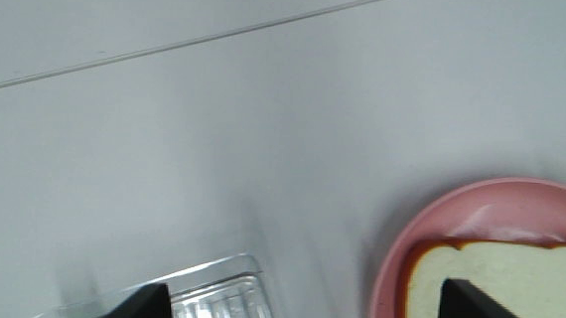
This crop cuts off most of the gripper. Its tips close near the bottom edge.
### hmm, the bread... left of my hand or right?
Right.

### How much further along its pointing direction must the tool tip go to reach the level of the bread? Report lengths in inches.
6.2 inches.

